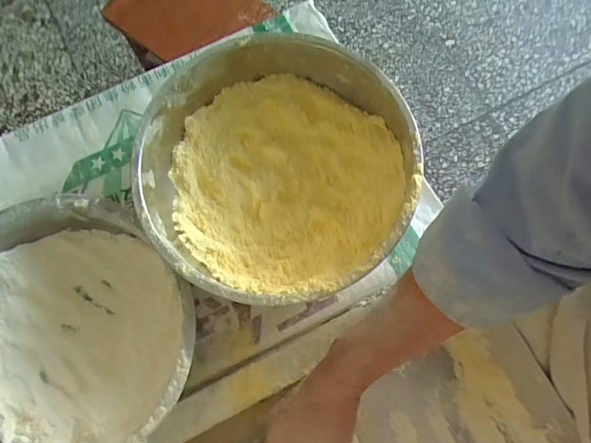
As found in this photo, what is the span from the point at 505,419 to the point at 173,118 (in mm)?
451

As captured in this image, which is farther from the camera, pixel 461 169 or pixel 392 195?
pixel 461 169

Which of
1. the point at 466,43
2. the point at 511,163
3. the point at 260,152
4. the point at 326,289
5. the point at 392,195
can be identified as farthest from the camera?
the point at 466,43

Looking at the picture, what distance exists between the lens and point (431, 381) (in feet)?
1.526

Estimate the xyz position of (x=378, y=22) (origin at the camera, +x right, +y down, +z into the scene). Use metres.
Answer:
(0.220, -0.526, 1.181)

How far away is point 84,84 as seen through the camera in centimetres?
108.6

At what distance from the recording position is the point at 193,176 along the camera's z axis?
46.2 cm

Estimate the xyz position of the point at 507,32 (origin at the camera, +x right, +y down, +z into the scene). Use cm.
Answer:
(57.5, -51.4, 121.1)

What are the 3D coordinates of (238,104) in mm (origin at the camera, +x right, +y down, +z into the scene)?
(-61, -124, 474)

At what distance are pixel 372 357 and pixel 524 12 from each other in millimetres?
1248

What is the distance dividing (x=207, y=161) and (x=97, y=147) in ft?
0.406

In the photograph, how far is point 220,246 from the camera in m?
0.450

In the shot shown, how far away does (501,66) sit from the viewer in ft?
3.917

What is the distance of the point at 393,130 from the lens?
437mm

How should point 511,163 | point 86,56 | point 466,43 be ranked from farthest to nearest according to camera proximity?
point 466,43 > point 86,56 > point 511,163

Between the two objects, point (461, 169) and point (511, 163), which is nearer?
point (511, 163)

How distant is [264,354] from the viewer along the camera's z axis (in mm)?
424

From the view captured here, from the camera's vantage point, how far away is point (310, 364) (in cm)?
41.8

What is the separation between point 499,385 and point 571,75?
1.053 metres

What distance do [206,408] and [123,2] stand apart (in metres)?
0.655

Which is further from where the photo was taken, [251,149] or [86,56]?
[86,56]

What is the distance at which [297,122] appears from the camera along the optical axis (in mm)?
478

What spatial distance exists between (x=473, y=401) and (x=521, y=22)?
3.759 feet
